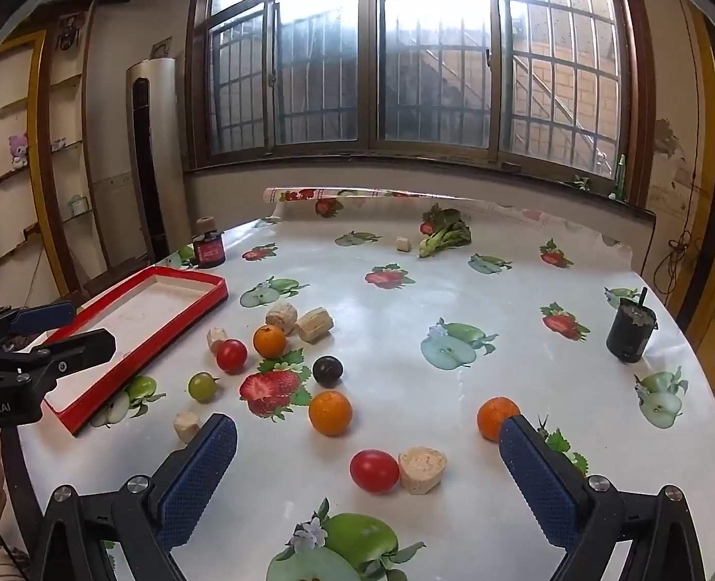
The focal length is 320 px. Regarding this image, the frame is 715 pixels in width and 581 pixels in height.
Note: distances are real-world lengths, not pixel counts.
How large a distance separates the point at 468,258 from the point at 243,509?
0.514 meters

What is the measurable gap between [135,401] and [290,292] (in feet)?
0.841

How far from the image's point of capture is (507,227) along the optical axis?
0.609 meters

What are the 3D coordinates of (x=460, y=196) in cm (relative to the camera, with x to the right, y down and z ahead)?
(45.0, -42.5, 130.4)

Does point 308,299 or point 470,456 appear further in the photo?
point 308,299

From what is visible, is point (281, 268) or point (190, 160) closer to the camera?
point (281, 268)

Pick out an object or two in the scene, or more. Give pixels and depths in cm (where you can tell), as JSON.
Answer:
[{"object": "black cup", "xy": [633, 332], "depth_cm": 26.6}, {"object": "orange", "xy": [497, 417]}]

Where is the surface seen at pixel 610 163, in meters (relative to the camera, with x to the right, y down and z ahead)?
(1.180, -0.649, 1.051)

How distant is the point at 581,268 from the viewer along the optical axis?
0.524 metres

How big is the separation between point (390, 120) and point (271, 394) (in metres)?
1.570

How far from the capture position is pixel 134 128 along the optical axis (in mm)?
1428

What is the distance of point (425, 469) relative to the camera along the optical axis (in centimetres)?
17.1

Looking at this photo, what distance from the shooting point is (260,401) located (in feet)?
0.856

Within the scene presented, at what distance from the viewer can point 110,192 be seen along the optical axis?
5.502ft

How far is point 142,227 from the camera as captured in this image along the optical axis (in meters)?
1.774

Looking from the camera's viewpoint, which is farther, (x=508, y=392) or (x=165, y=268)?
(x=165, y=268)

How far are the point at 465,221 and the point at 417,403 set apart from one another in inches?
19.01

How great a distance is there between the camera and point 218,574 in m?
0.121
